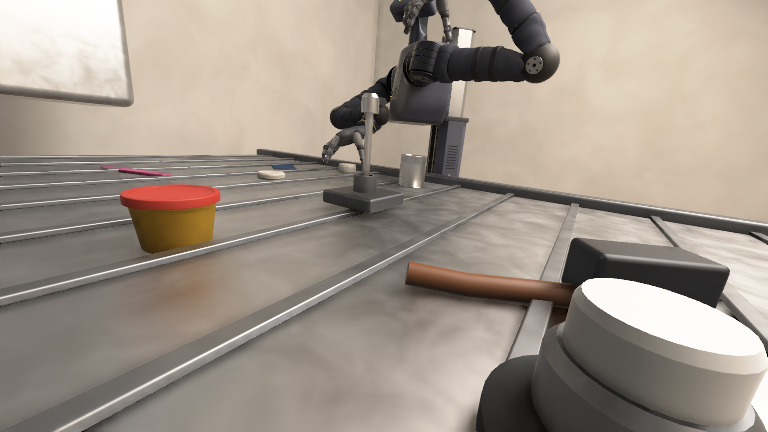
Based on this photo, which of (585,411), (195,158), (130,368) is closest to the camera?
(585,411)

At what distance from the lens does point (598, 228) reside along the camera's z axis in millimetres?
517

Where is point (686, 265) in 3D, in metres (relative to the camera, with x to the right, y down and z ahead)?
(0.213, 0.035, 0.211)

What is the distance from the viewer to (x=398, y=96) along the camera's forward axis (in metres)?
1.117

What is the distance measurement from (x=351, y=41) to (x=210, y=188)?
3.004 m

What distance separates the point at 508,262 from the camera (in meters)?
0.332

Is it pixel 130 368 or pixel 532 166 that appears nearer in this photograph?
pixel 130 368

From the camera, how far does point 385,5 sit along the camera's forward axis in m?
3.004

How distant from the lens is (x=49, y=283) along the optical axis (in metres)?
0.206

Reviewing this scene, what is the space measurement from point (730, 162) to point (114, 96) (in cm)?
318.4

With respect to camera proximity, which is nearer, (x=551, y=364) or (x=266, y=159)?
(x=551, y=364)

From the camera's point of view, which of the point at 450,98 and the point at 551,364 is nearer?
the point at 551,364

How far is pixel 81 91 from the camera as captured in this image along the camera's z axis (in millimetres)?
921

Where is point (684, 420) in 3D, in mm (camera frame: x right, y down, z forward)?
(82, 56, 82)

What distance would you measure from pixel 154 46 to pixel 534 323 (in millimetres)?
2224

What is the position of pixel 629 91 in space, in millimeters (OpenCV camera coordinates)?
(1709, -867, 2086)

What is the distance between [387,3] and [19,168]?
10.535 feet

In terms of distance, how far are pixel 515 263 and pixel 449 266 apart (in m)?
0.081

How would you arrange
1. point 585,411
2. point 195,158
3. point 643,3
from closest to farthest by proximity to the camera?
point 585,411 < point 195,158 < point 643,3

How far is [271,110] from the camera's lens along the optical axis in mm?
2307

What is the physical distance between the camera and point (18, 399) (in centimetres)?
13.1

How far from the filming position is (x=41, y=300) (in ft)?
0.657

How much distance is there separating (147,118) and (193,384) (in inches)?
81.69
